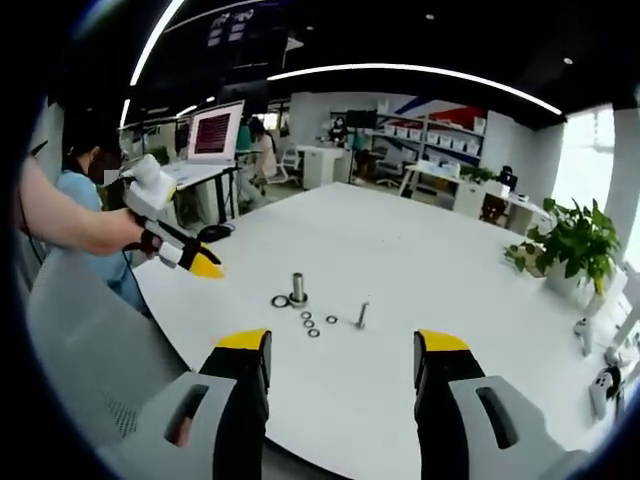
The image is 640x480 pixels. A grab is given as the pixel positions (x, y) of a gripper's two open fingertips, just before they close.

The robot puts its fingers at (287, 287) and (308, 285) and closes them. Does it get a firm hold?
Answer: Yes

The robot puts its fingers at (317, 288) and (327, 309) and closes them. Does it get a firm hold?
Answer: No

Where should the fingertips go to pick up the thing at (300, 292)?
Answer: [[285, 290], [311, 288]]

